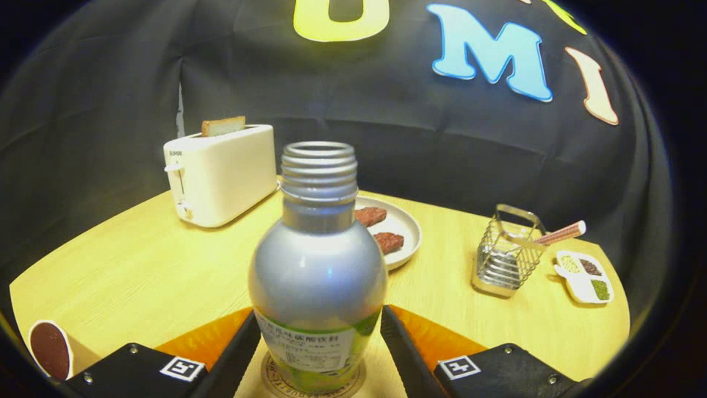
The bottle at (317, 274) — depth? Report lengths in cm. 8.1 centimeters
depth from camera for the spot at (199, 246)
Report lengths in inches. 12.6 inches
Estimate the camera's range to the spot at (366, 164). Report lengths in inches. 25.2 inches
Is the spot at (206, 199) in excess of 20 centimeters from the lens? yes
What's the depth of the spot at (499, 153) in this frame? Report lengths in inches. 20.3 inches
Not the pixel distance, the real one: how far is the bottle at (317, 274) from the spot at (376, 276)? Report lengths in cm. 2.6 centimeters
